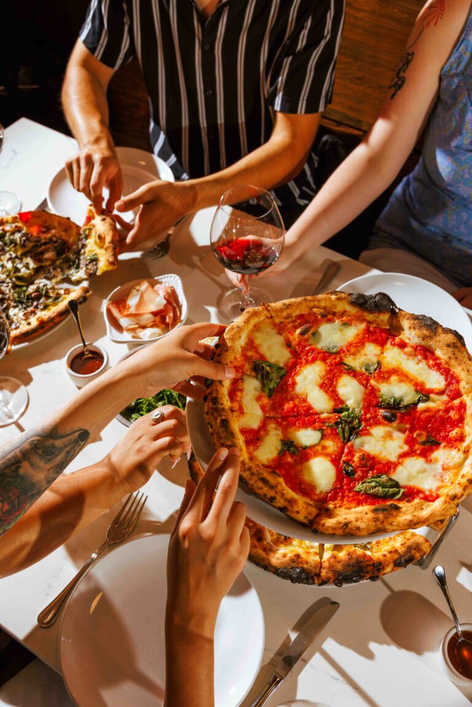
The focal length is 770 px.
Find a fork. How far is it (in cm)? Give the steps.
Pixel: (111, 538)
Edge pixels: (40, 624), (144, 494)
Apparent span = sqrt((144 - 40)^2 + (624 - 494)^2) = 166 px
Real span ≈ 19.7 cm
Depth = focal length * real span / apparent span = 770 * 19.7 / 166 = 91.4 cm
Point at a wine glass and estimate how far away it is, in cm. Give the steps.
Pixel: (246, 242)
Edge pixels: (238, 315), (250, 185)
Apparent span = sqrt((250 - 238)^2 + (315 - 185)^2) = 131 px
Real span ≈ 17.4 cm
Depth = focal length * real span / apparent span = 770 * 17.4 / 131 = 102.3 cm
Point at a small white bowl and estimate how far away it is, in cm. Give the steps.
Pixel: (126, 290)
Edge pixels: (107, 328), (182, 285)
Apparent span = sqrt((182 - 107)^2 + (328 - 285)^2) = 86 px
Real span ≈ 12.0 cm
Depth = focal length * real span / apparent span = 770 * 12.0 / 86 = 107.4 cm
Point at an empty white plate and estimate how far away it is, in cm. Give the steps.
Pixel: (131, 175)
Edge pixels: (49, 206), (165, 163)
Apparent span = sqrt((165 - 49)^2 + (206 - 163)^2) = 124 px
Real span ≈ 20.7 cm
Depth = focal length * real span / apparent span = 770 * 20.7 / 124 = 128.5 cm
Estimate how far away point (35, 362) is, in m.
1.086
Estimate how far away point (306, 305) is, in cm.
96.9
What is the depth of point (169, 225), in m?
1.195
